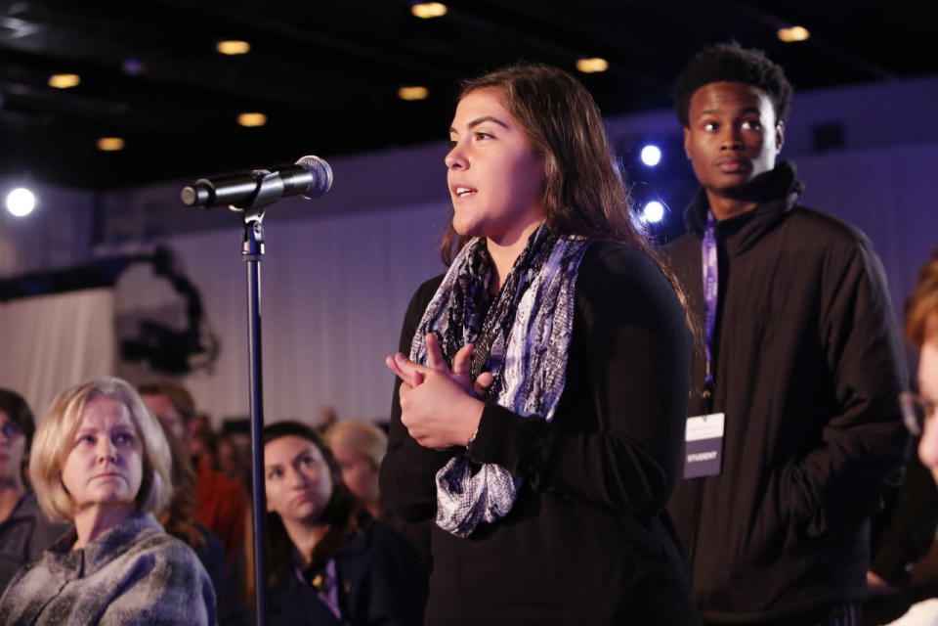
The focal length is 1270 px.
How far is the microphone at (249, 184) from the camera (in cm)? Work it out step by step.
Edge pixels: (184, 204), (332, 170)
True size across the view ~ 22.4 cm
Size in pixels = sqrt((332 - 184)**2 + (204 - 170)**2) = 152 px
Depth = focal length * true size / size in pixels = 1270 * 22.4 / 152 = 187.2 cm
